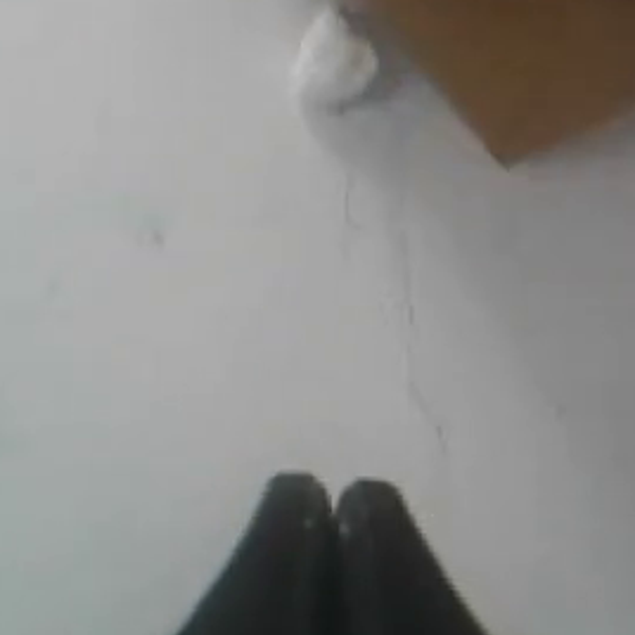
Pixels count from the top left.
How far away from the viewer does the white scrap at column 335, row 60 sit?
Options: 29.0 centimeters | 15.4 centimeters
29.0 centimeters
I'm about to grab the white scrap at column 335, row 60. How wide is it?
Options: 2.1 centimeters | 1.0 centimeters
2.1 centimeters
